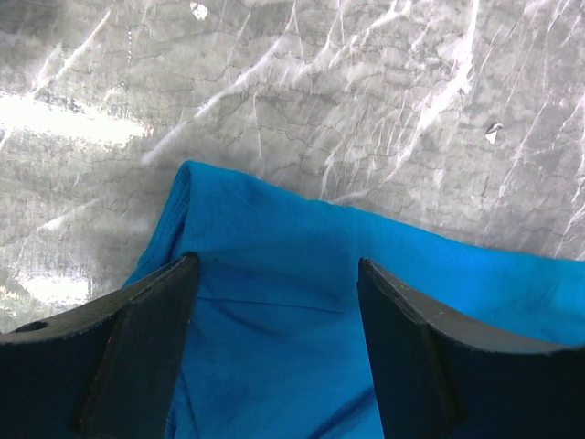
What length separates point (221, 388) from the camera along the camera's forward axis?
162 millimetres

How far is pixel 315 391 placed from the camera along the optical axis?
182mm

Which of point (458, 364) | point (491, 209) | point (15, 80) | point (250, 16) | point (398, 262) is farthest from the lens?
point (491, 209)

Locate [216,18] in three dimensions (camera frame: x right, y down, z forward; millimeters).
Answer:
(-31, -85, 148)

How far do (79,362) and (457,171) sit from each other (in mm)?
205

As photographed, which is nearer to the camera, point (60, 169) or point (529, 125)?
point (60, 169)

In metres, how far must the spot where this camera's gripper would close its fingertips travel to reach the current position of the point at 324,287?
0.034

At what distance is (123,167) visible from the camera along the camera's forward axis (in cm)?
14.4

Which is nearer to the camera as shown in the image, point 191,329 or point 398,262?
point 191,329

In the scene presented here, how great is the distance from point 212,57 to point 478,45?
15.1 cm

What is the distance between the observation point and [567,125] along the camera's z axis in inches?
9.39

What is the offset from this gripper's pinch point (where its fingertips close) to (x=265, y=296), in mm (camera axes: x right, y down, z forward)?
(-6, 17, 16)

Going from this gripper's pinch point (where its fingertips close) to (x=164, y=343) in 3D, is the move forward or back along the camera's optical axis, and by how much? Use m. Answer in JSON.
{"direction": "back", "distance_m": 0.037}

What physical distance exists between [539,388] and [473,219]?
0.192 metres

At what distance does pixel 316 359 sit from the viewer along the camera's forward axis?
0.589 ft

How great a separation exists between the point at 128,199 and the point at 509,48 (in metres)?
0.227

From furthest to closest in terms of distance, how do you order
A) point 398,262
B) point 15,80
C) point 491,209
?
point 491,209 > point 398,262 > point 15,80

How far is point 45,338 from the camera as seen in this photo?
62 millimetres

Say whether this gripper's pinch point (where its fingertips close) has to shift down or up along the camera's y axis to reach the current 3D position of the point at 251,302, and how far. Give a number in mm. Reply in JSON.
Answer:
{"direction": "down", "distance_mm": 19}

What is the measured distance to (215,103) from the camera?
0.153m

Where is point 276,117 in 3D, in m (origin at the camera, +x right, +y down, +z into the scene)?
(-0.007, -0.048, 0.164)

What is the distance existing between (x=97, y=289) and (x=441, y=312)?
0.430 ft

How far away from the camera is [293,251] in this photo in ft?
0.527

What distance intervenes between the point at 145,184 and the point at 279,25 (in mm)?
91

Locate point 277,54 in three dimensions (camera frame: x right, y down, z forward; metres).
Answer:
(-0.006, -0.075, 0.160)

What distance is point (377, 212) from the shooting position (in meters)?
0.192
